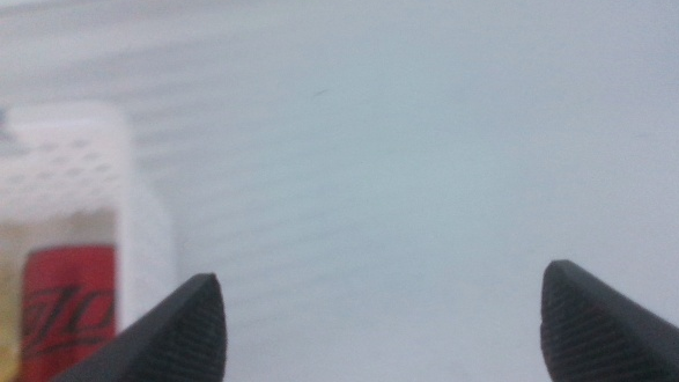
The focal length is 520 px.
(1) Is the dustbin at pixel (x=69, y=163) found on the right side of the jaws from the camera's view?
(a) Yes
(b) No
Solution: b
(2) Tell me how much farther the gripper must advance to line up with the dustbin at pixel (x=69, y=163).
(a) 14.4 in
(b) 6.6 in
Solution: b
